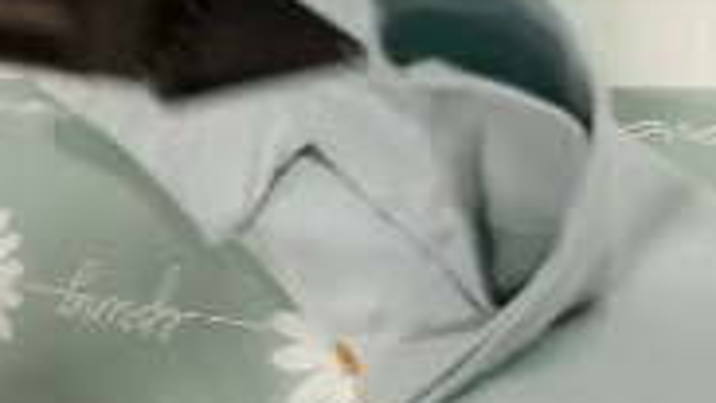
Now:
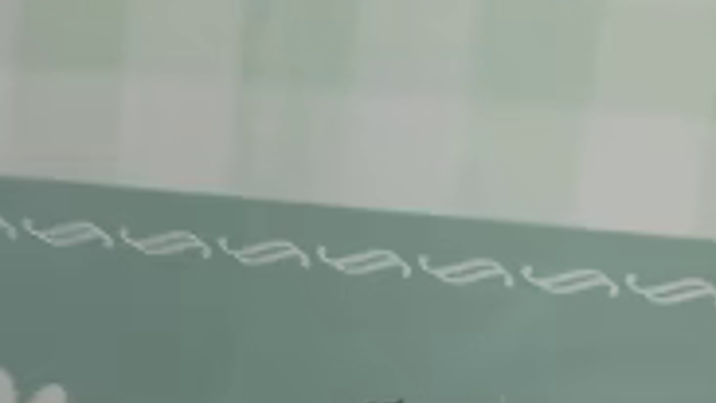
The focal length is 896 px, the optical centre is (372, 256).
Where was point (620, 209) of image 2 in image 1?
out of view
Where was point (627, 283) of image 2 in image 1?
out of view
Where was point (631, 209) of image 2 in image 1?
out of view
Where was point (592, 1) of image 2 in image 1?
out of view
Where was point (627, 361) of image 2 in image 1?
out of view
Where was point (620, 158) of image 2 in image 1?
out of view
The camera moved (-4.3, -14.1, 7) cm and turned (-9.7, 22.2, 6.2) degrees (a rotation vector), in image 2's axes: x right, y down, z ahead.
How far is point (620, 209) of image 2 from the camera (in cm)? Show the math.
Same point in image 1: out of view, so can't triangulate
Estimated depth ≈ 32.2 cm
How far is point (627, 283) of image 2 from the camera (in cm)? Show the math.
Same point in image 1: out of view, so can't triangulate
Estimated depth ≈ 32.4 cm
